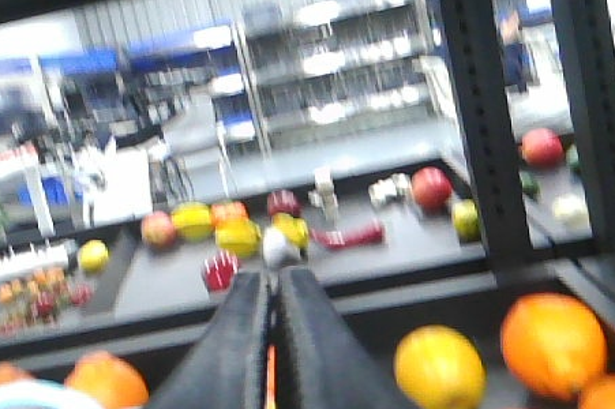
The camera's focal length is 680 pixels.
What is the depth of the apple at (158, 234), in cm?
158.1
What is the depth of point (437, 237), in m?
1.221
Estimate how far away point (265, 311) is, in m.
0.101
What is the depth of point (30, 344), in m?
0.978
